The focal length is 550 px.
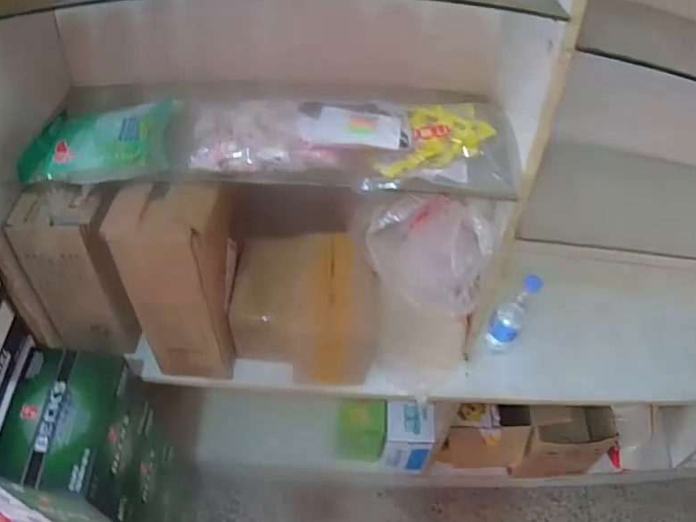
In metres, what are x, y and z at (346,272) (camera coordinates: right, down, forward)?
(-0.003, 0.020, 0.956)

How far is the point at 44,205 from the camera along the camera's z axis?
0.786 metres

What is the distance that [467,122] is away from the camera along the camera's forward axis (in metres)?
0.796

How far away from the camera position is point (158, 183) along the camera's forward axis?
739mm

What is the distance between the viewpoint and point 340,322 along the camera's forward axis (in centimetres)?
96.1

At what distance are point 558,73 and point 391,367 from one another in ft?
1.898

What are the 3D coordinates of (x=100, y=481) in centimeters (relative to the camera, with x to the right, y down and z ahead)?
(-40.0, 35.1, 77.6)

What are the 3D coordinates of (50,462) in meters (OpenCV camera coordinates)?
(-0.481, 0.317, 0.753)

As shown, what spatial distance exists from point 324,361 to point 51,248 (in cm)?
51.6

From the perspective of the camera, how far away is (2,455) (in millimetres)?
753

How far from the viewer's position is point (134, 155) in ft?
2.364

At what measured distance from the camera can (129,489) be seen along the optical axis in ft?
2.943

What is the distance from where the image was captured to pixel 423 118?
80.8 centimetres

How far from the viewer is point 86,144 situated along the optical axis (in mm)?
727

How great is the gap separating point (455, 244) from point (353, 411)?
1.885 feet
